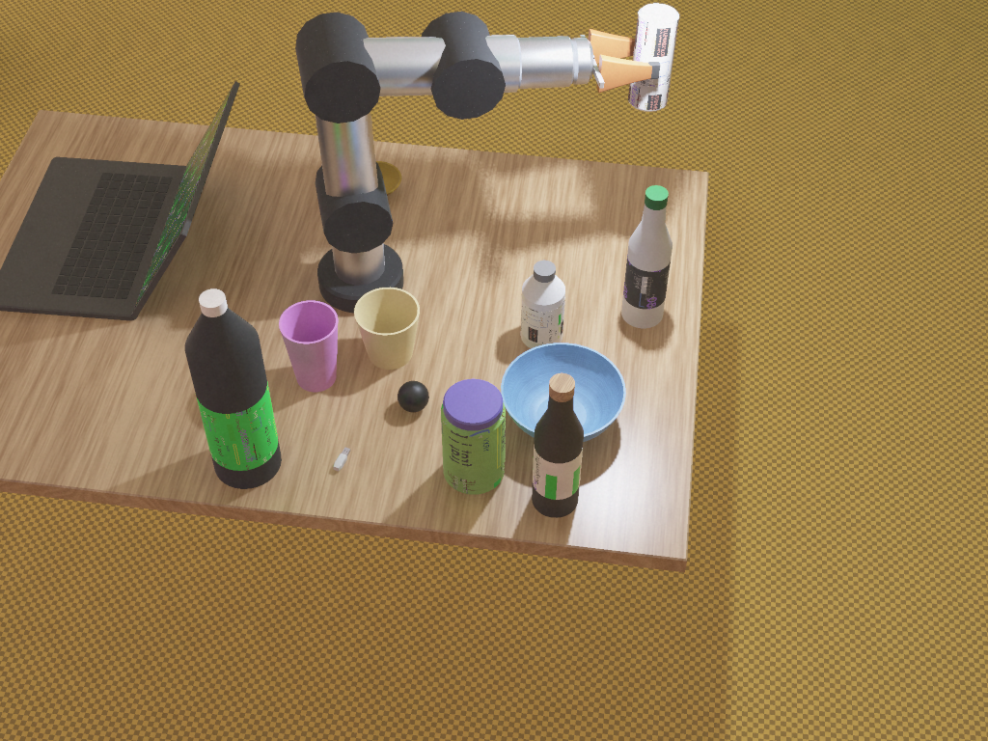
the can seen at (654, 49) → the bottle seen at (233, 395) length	0.7 m
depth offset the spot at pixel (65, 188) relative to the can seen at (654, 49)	0.4 m
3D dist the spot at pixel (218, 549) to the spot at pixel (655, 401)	1.1 m
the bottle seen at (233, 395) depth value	1.7 m
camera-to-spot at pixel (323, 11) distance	3.7 m
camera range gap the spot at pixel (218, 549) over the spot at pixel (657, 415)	0.7 m
